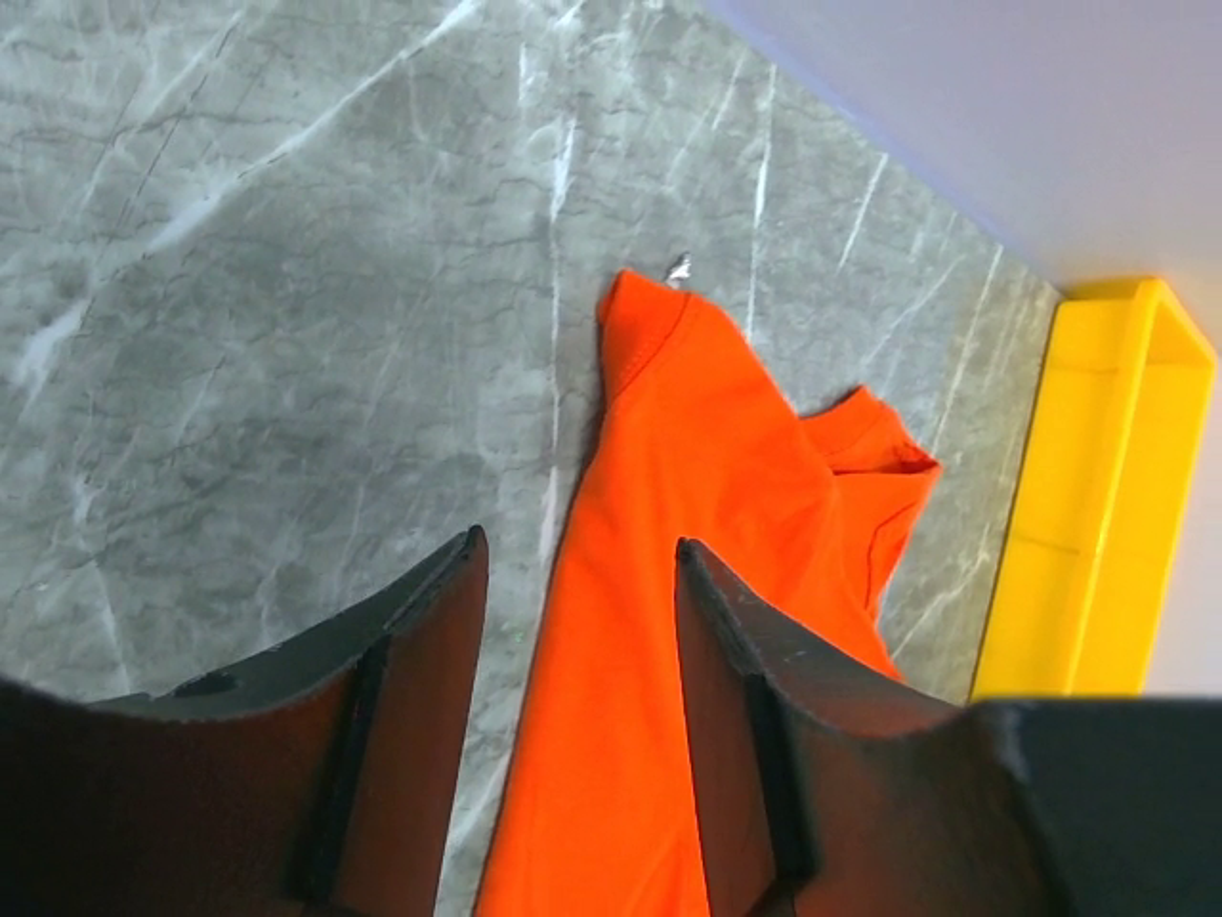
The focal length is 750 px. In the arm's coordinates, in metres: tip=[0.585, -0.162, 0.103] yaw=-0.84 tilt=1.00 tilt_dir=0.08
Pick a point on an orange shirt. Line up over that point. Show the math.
Orange shirt: at (808, 505)
Where the gripper would land: (384, 492)
Offset right in the picture: about 0.159 m
Offset up in the picture: about -0.019 m
Picture right, in the arm's axes = (cos(yaw), sin(yaw)) = (cos(-0.84), sin(-0.84)) = (0.667, -0.745)
Picture up, in the arm's axes = (-sin(yaw), cos(yaw)) = (0.745, 0.667)
Move = offset right * picture right + offset up * picture up = 0.159 * (0.667, -0.745) + (-0.019) * (0.745, 0.667) = (0.092, -0.131) m
Goal = tip + move = (0.585, -0.162) + (0.092, -0.131) = (0.677, -0.293) m
Distance to move = sqrt(0.092^2 + (-0.131)^2) = 0.160 m
Lined up already (within 0.02 m)? 0.160 >= 0.02, so no
